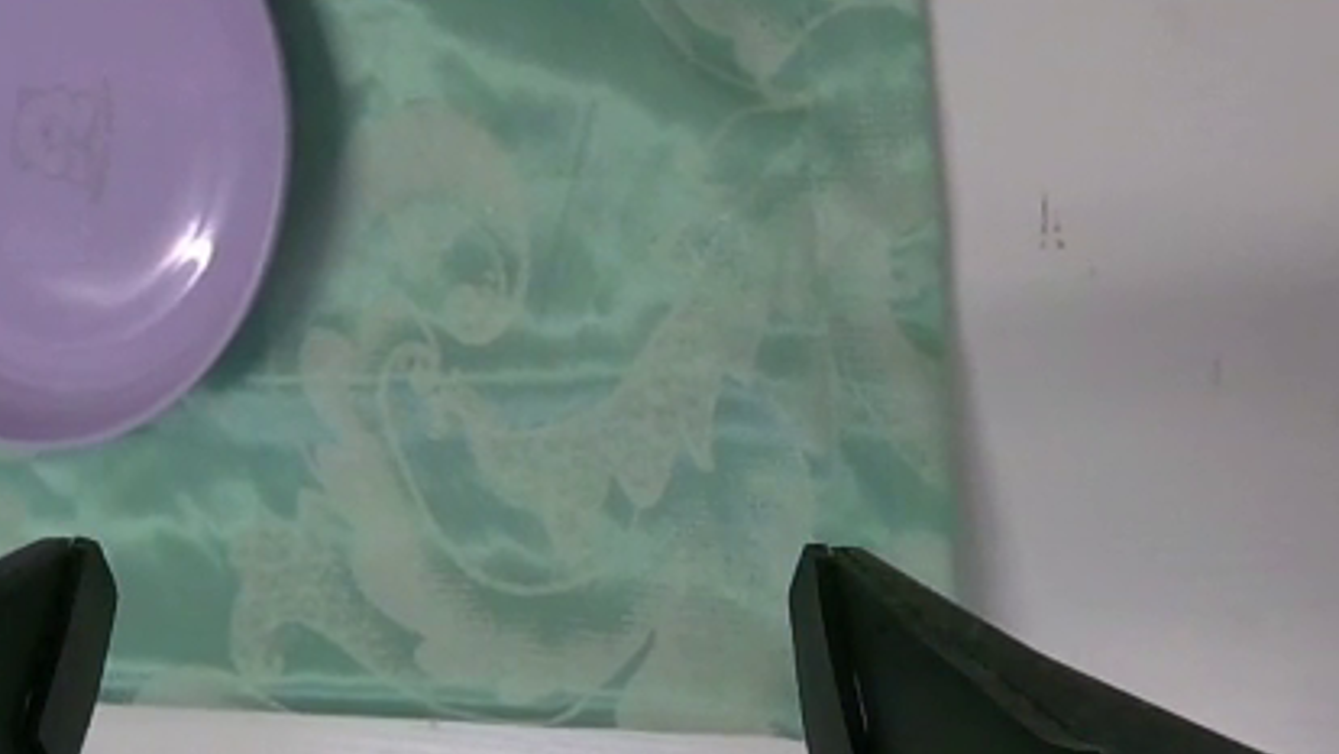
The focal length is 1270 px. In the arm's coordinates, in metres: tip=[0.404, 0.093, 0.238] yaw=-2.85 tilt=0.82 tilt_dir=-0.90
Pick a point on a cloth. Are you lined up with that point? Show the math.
Cloth: pixel (590, 344)
Where the gripper would land if lowered vertically: (765, 389)
Offset right in the image ~ -0.050 m
Offset up in the image ~ 0.011 m
Image right, in the arm's axes = (cos(yaw), sin(yaw)) = (cos(-2.85), sin(-2.85)) = (-0.958, -0.287)
Image up, in the arm's axes = (-sin(yaw), cos(yaw)) = (0.287, -0.958)
Move = offset right * image right + offset up * image up = -0.050 * (-0.958, -0.287) + 0.011 * (0.287, -0.958) = (0.051, 0.004) m
Goal = tip + move = (0.404, 0.093) + (0.051, 0.004) = (0.455, 0.097) m
Distance to move = sqrt(0.051**2 + 0.004**2) = 0.051 m
Lined up (within 0.02 m)? 0.051 >= 0.02, so no
